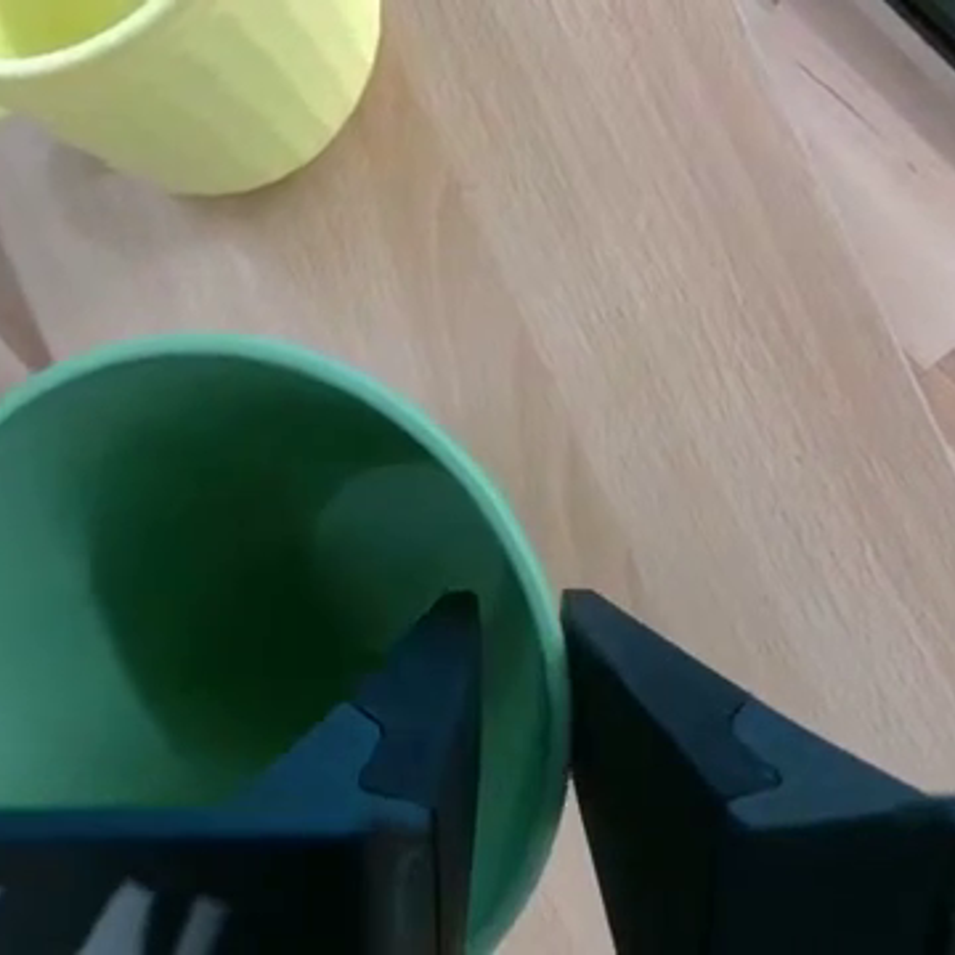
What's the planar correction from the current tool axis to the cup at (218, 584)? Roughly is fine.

left: 5cm; down: 2cm

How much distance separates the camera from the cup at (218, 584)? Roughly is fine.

~17cm

